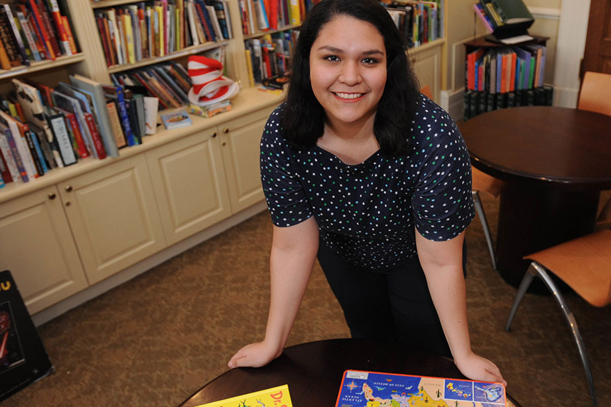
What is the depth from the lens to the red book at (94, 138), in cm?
254.5
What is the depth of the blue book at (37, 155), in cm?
242.2
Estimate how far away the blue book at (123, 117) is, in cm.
260.4
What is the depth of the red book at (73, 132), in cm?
252.5
